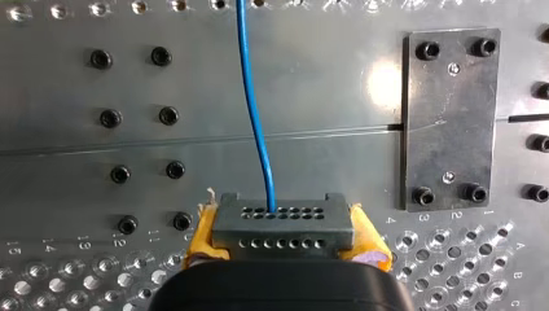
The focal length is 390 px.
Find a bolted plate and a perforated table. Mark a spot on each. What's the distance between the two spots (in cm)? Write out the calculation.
Bolted plate: at (449, 119), depth ≈ 21.7 cm
Perforated table: at (64, 161), depth ≈ 21.4 cm
Offset across the image ≈ 21.3 cm
Depth offset = 21.7 - 21.4 = 0.3 cm
Distance = √(offset across the image² + depth offset²) = √(21.3² + 0.3²) = 21.3 cm
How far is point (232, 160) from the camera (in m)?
0.220
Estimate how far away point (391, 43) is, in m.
0.210
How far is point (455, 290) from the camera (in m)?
0.249
